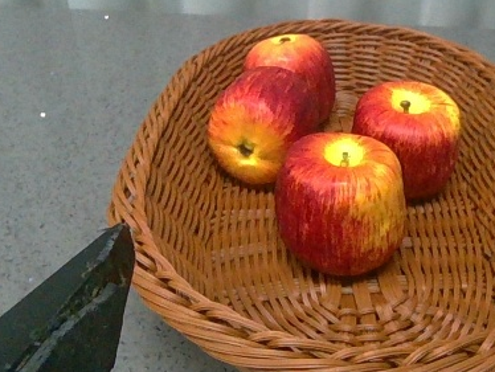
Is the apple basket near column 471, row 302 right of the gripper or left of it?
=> The apple basket near column 471, row 302? right.
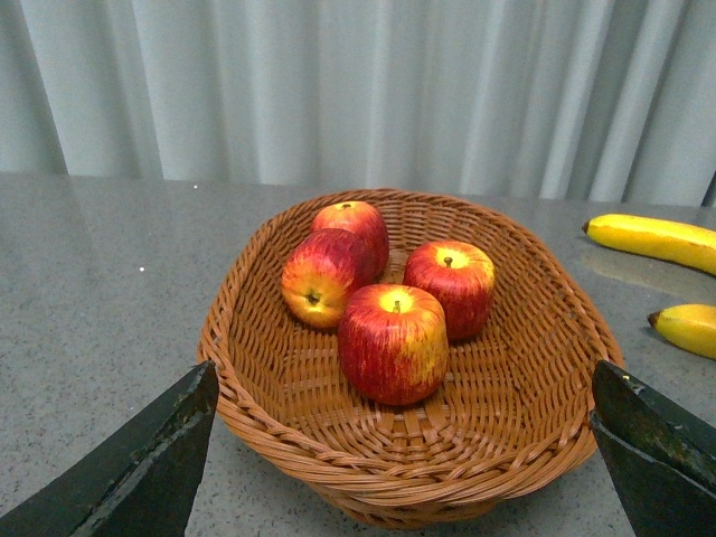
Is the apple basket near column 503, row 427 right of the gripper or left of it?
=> The apple basket near column 503, row 427? right.
